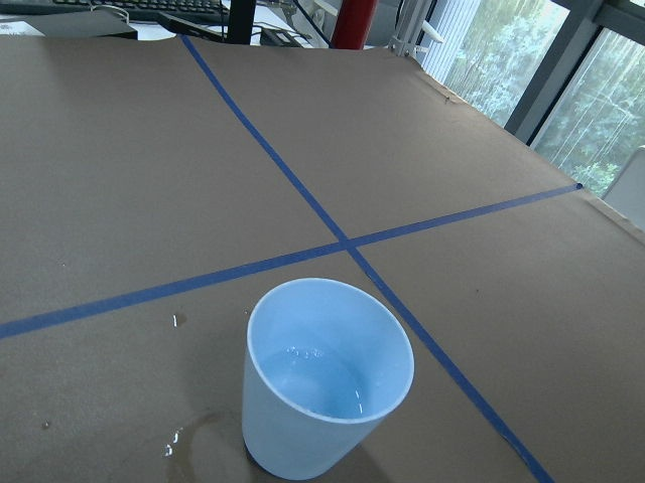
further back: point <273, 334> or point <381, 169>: point <381, 169>
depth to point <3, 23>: 23 inches
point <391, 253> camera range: 16 inches
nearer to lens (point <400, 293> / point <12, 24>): point <400, 293>
